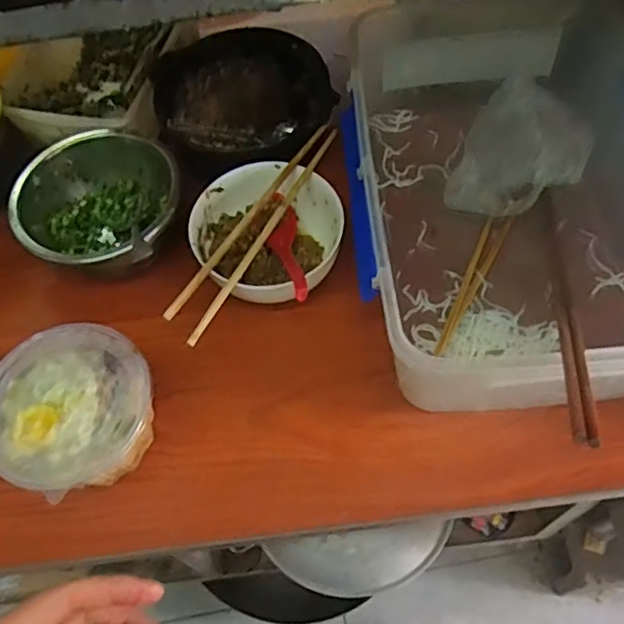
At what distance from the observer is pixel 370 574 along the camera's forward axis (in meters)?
0.933

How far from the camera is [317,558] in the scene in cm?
92.4

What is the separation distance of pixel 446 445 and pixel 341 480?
10.2 centimetres

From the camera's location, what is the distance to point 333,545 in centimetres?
92.6

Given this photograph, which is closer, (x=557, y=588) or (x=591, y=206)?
(x=591, y=206)

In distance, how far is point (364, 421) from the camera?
1.916 ft

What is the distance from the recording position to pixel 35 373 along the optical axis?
53.8 centimetres

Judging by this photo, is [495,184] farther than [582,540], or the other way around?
[582,540]

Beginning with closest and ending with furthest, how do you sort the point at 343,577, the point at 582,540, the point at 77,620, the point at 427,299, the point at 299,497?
1. the point at 77,620
2. the point at 299,497
3. the point at 427,299
4. the point at 343,577
5. the point at 582,540

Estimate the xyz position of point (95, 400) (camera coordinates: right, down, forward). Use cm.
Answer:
(-18.2, 7.5, 51.5)

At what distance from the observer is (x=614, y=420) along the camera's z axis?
0.547m

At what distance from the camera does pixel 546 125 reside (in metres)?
0.656

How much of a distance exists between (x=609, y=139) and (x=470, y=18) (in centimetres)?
21.5

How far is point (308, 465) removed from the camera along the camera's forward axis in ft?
1.897

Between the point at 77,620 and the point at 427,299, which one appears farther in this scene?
the point at 427,299

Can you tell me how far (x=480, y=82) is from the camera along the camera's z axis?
2.441ft

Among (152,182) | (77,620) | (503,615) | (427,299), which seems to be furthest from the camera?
(503,615)

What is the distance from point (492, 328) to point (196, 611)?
3.139ft

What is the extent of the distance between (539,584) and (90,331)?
1148mm

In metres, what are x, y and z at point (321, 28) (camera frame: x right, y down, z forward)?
(0.013, -0.383, 0.831)

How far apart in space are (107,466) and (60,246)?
0.303m

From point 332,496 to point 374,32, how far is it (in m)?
0.520

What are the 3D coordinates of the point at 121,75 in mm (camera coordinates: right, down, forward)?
(-264, -326, 848)
